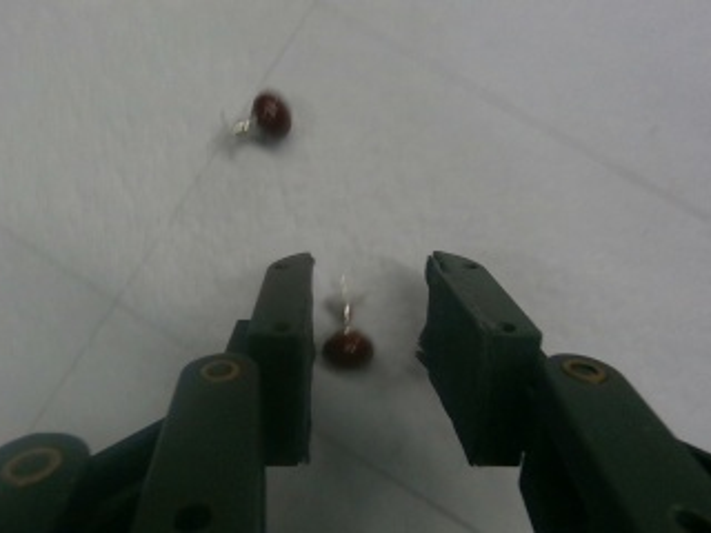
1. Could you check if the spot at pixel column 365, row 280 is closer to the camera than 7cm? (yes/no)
No.
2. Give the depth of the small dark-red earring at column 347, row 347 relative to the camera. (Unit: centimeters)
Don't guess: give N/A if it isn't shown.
11.4cm.
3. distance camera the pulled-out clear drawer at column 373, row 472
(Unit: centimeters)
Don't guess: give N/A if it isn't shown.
N/A
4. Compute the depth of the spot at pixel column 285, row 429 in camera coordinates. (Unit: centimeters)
7.4cm.
